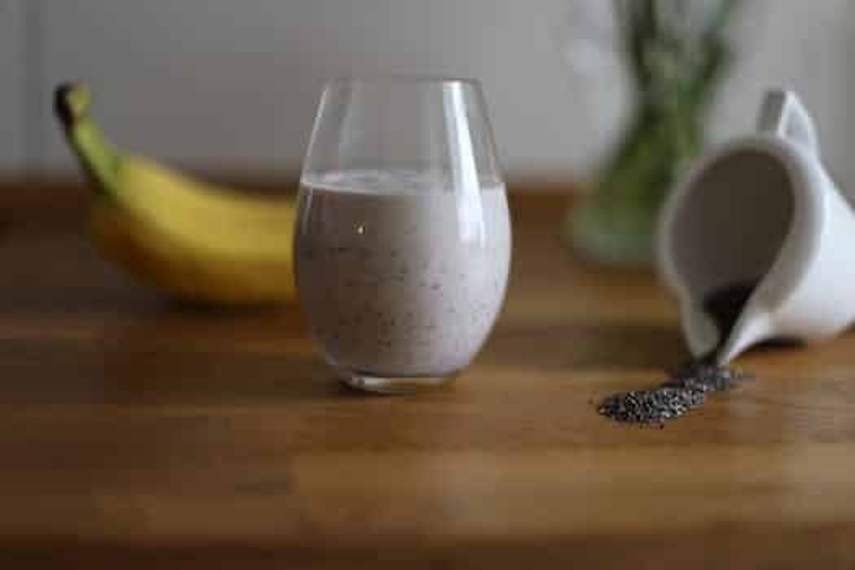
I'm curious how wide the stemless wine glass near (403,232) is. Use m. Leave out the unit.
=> 0.077
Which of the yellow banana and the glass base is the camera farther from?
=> yellow banana
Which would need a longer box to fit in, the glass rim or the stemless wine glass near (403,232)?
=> stemless wine glass
